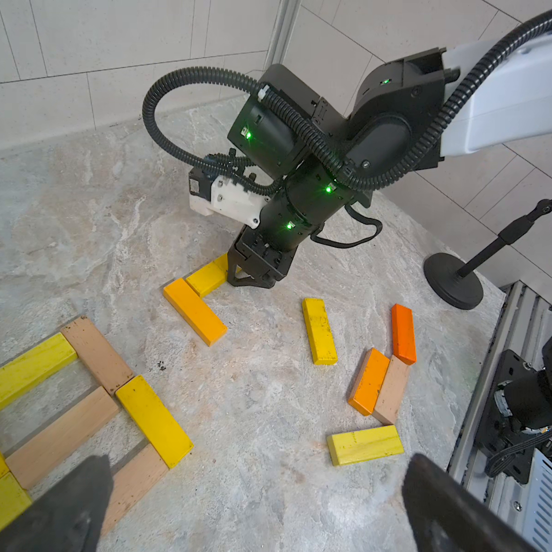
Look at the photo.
closer one? the orange block at column 372, row 372 / the yellow block at column 136, row 395
The yellow block
Could you tell me how long the yellow block at column 136, row 395 is in the real world in cm?
8.8 cm
In the actual world, the orange block at column 372, row 372 is how far from the yellow block at column 136, row 395 in cm?
28.9 cm
